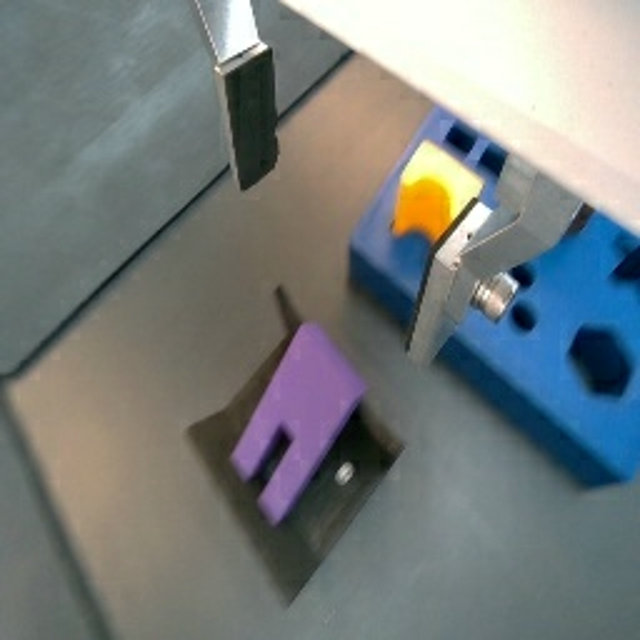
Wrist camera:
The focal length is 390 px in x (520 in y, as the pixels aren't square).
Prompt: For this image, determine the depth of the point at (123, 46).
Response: 13.7 in

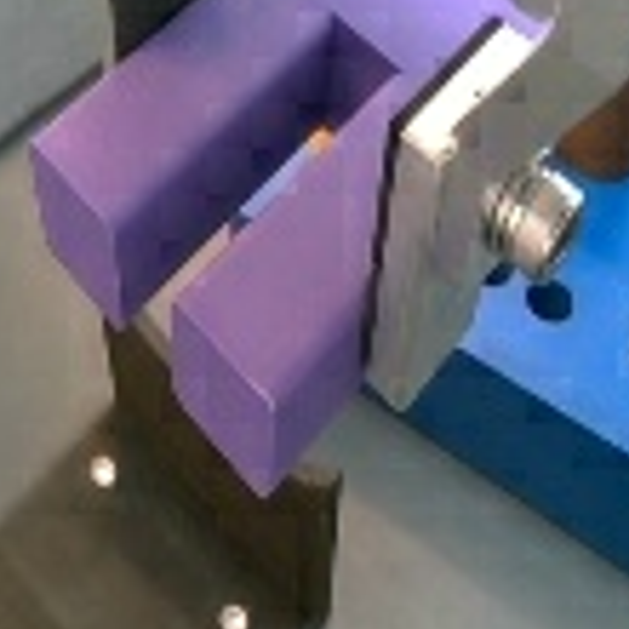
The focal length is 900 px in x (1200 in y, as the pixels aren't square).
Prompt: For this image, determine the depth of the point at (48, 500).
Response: 14.2 in

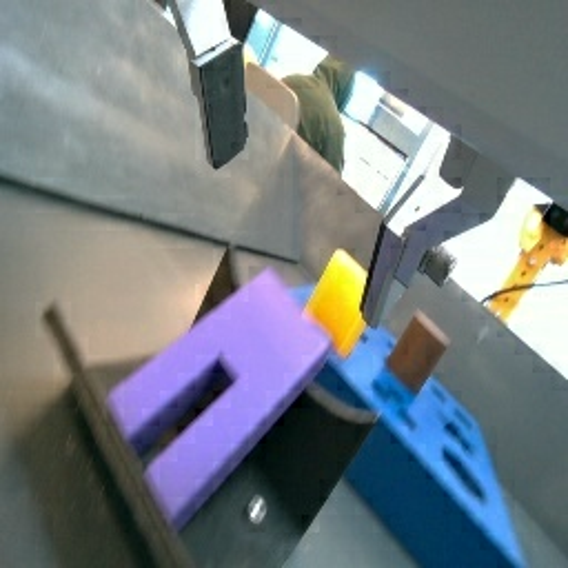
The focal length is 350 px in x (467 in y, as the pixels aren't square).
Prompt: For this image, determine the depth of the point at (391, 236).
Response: 4.6 in

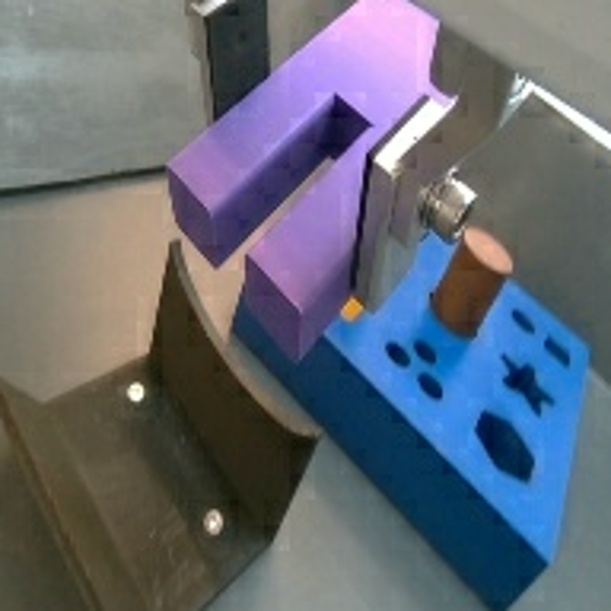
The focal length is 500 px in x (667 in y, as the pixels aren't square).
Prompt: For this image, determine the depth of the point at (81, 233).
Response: 14.5 in

